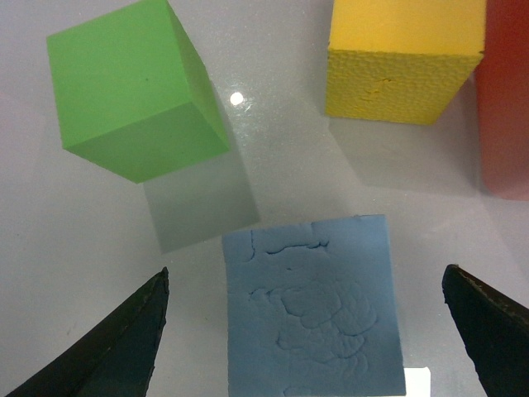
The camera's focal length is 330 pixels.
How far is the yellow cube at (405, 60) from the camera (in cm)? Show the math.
True size ≈ 6.0 cm
Opposite edges: (327, 58), (479, 63)
Size in the image = √((479 - 327)² + (63 - 58)²) = 152 px
Depth = focal length × true size / size in the image = 330 × 6.0 / 152 = 13.0 cm
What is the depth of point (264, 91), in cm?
21.1
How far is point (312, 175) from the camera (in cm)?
19.6
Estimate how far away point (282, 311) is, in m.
0.112
